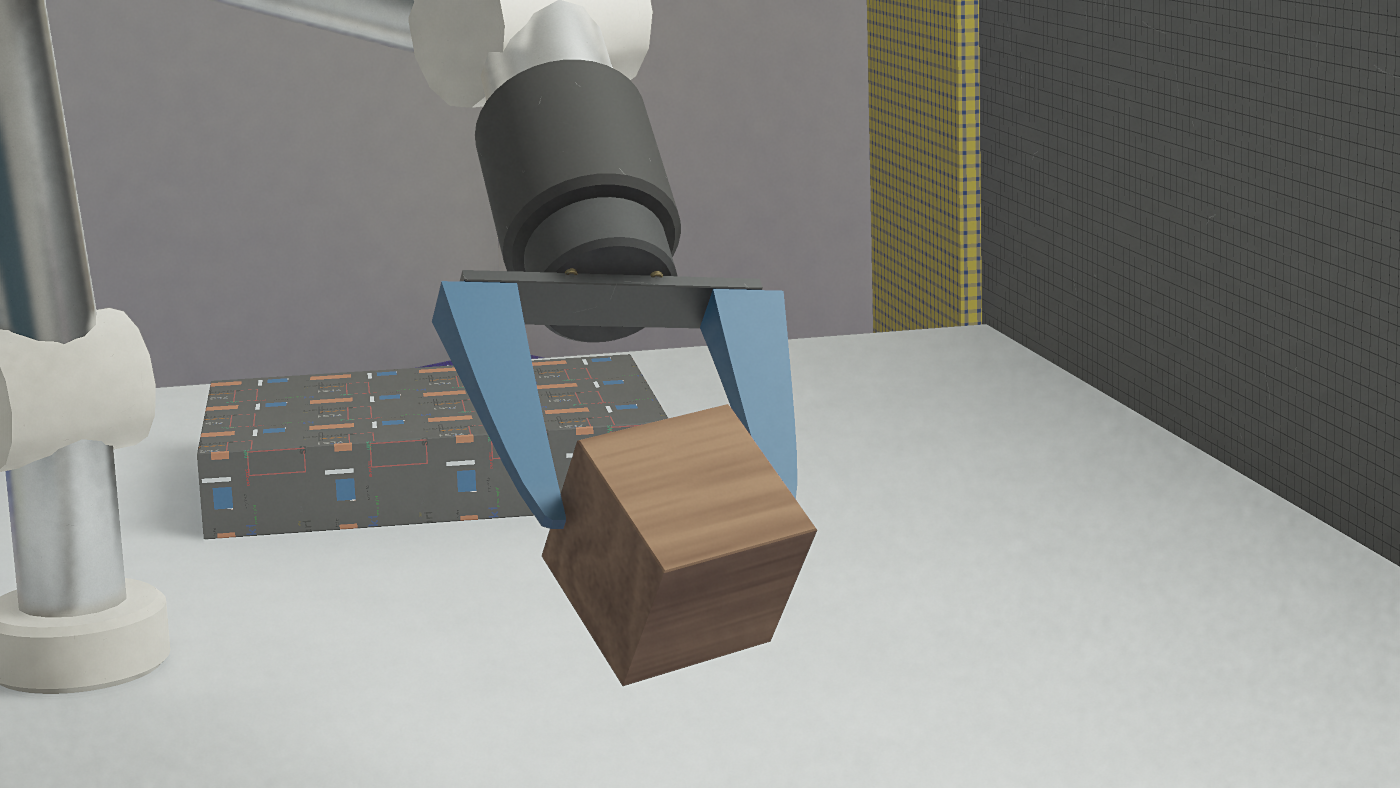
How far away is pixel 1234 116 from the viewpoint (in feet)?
5.144

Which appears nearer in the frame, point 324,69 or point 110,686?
point 110,686

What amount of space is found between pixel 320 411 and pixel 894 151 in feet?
5.655

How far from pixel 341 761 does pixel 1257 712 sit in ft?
1.400

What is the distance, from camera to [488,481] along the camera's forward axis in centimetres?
155.2

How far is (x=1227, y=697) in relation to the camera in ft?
3.950

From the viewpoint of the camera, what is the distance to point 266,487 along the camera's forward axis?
153.2 cm

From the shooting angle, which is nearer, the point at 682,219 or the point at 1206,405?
the point at 1206,405

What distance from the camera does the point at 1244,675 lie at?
1.233 meters

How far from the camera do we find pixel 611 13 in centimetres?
106.8

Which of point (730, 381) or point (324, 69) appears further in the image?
point (324, 69)

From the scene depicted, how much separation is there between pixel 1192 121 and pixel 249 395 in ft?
2.109

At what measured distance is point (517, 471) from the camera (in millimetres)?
890

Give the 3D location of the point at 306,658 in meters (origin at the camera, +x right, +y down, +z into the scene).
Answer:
(-0.204, 0.137, 1.308)

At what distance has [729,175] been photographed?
5708mm

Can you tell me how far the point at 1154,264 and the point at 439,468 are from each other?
51.6cm

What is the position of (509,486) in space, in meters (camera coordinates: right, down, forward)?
(-0.117, 0.057, 1.554)

